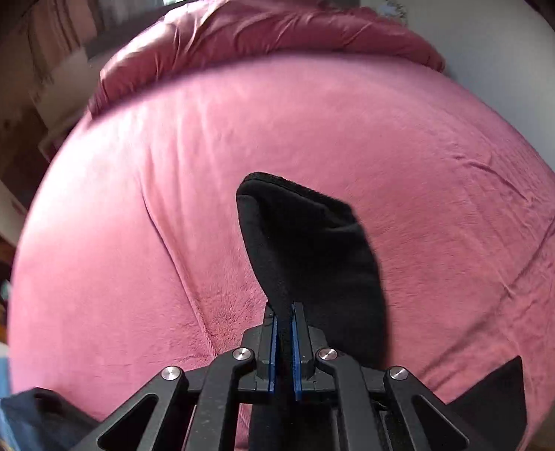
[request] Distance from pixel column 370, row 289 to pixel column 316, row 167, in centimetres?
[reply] The vector from pixel column 316, row 167 to pixel column 370, row 289 has a length of 16.5 centimeters.
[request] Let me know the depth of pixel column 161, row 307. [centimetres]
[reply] The z-distance from the camera to pixel column 161, row 307 is 19.4 centimeters.
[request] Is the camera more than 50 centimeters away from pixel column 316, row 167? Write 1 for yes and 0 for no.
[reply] 0
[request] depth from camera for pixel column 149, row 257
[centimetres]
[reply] The picture puts pixel column 149, row 257 at a depth of 22.7 centimeters.
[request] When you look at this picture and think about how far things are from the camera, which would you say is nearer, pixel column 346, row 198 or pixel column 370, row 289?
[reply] Between pixel column 346, row 198 and pixel column 370, row 289, the one that comes first in depth is pixel column 370, row 289.
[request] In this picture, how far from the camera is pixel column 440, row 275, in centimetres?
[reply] Looking through the camera, pixel column 440, row 275 is about 19.0 centimeters away.
